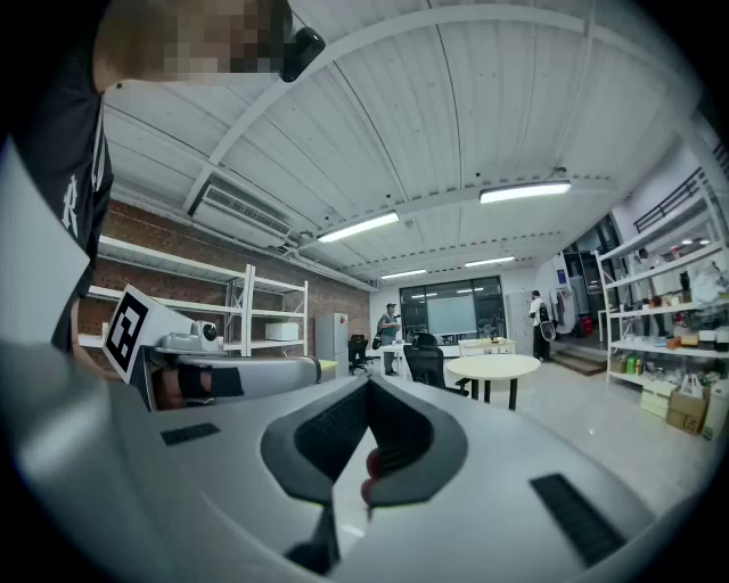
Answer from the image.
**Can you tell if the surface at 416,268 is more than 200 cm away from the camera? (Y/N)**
Y

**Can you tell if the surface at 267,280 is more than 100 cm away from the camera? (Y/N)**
Y

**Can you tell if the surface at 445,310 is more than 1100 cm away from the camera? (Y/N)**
N

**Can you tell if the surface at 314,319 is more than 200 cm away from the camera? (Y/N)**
Y

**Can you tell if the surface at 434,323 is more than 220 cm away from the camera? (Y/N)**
Y

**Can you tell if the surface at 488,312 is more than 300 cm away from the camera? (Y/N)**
Y

